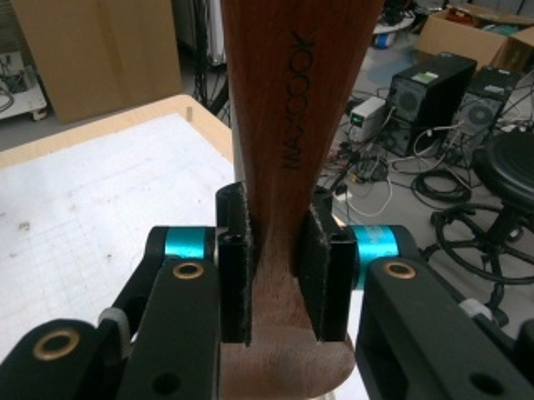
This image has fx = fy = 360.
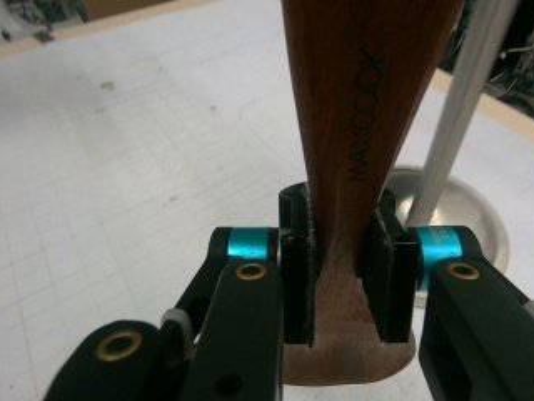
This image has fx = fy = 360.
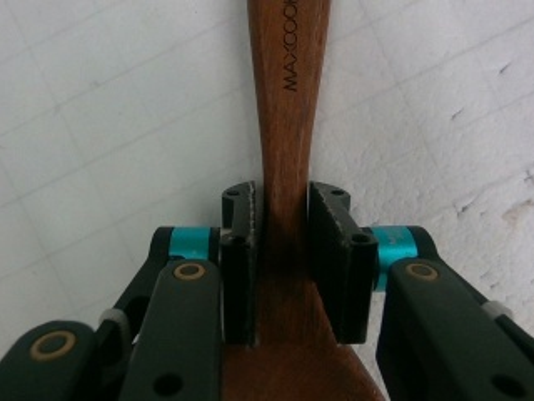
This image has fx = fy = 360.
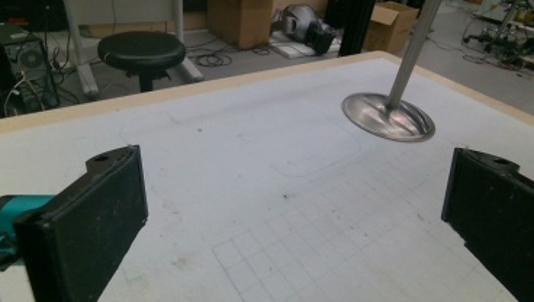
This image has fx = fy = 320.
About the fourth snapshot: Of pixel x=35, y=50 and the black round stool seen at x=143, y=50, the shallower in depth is the black round stool seen at x=143, y=50.
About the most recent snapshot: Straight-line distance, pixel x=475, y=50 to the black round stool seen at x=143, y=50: 3.36 metres.
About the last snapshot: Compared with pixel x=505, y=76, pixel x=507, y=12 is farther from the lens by 0.61 metres.
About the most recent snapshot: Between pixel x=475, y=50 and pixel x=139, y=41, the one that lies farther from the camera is pixel x=475, y=50.
